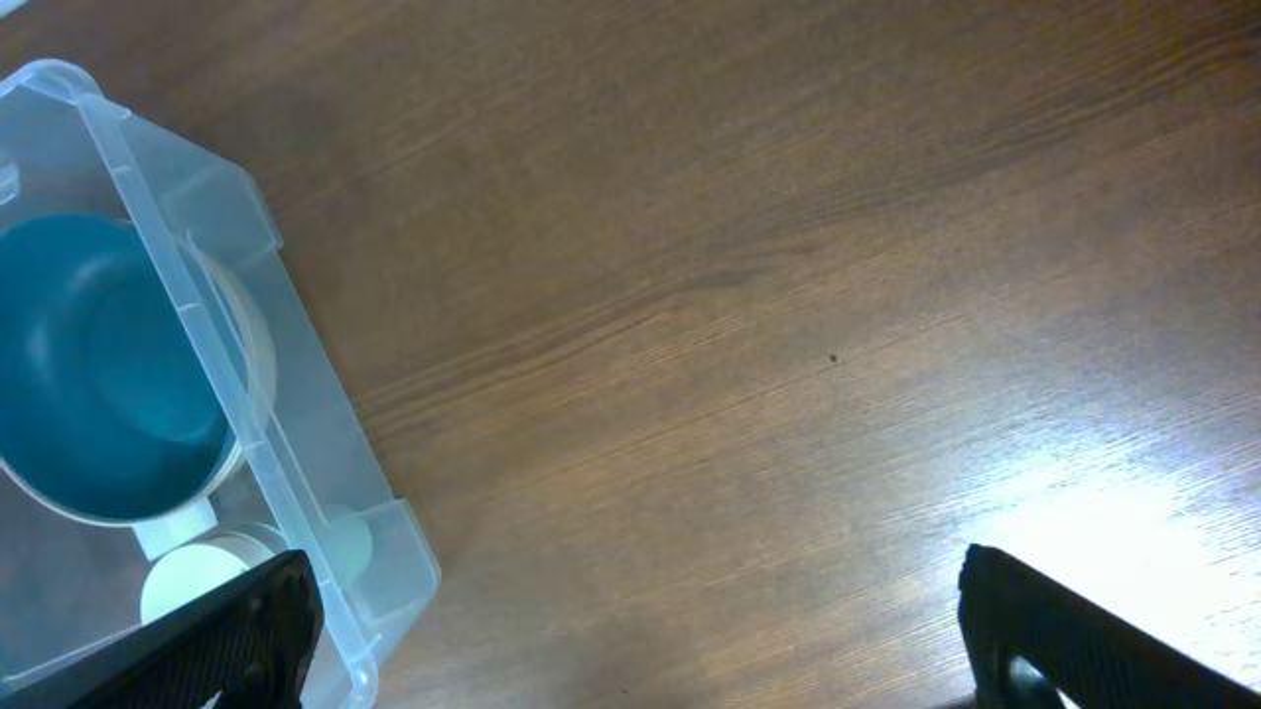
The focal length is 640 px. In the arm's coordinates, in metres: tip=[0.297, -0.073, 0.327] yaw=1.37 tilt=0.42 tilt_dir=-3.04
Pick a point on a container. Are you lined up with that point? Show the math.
Container: pixel (322, 511)
Spot straight below the gripper: (694, 392)
Gap right in the image ≈ -0.213 m
Gap up in the image ≈ -0.066 m
Image right, in the arm's axes = (cos(yaw), sin(yaw)) = (cos(1.37), sin(1.37)) = (0.199, 0.980)
Image up, in the arm's axes = (-sin(yaw), cos(yaw)) = (-0.980, 0.199)
Move = gap right × image right + gap up × image up = -0.213 × (0.199, 0.980) + (-0.066) × (-0.980, 0.199) = (0.022, -0.222) m
Goal = tip + move = (0.297, -0.073) + (0.022, -0.222) = (0.319, -0.295) m
Distance to move = √(0.022² + (-0.222)²) = 0.223 m
Lined up (within 0.02 m)? 0.223 ≥ 0.02, so no
